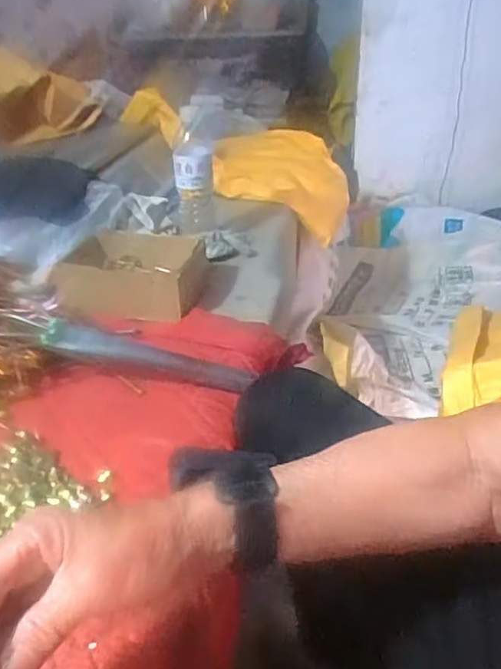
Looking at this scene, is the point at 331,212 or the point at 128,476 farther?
the point at 331,212

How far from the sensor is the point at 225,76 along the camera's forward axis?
273.1 cm

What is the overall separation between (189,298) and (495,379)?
693 millimetres

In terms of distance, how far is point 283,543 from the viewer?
340mm

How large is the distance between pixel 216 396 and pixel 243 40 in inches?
85.59

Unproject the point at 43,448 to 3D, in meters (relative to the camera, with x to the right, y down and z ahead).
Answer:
(-0.200, 0.110, 0.552)

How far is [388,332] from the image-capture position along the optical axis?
153.3 centimetres

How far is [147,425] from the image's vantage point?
574mm

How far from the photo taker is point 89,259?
87.8 cm

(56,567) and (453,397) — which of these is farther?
(453,397)

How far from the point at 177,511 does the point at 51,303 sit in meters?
0.544

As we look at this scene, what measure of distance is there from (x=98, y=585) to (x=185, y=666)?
0.493 ft

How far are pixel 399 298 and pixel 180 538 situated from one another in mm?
1508

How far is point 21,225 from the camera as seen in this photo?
899mm

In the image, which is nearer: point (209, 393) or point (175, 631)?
point (175, 631)

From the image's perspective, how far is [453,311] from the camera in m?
1.587

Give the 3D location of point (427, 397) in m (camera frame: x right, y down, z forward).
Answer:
(0.377, 0.135, 1.263)

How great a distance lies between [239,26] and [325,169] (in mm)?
1226

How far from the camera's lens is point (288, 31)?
7.622ft

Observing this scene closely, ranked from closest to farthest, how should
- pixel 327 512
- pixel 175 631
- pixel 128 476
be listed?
pixel 327 512 → pixel 175 631 → pixel 128 476

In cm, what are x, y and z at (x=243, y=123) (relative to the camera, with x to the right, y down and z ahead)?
(-3.0, -85.9, 237.4)

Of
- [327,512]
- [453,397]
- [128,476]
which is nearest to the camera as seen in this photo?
[327,512]

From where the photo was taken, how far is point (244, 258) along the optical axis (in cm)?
95.9
